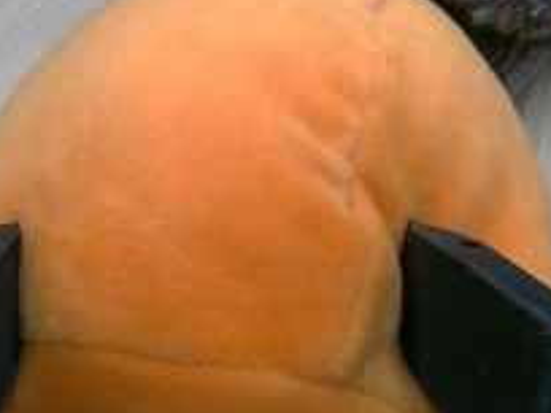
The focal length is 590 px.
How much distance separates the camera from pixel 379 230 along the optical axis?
90 mm

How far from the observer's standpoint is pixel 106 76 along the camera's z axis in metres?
0.087

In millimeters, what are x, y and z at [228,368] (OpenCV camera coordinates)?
(-7, 22, 80)

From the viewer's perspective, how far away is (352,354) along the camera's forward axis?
8.5 cm

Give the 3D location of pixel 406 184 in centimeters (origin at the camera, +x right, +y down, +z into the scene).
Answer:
(1.9, -0.3, 9.6)

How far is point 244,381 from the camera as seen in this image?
0.263ft

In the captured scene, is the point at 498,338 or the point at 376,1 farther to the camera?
the point at 376,1

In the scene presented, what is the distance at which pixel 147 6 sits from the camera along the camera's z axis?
0.095 metres

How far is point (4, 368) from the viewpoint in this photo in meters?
0.075

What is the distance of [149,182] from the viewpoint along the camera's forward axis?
82mm

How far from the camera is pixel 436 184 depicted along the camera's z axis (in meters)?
0.099

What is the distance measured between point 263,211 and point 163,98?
0.022 metres

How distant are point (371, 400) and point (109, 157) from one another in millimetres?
51

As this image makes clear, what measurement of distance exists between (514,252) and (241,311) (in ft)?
0.165

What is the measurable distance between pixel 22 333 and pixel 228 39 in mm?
54

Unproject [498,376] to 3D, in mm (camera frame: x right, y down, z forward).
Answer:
(27, 21, 78)

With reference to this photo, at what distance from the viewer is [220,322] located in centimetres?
8.1
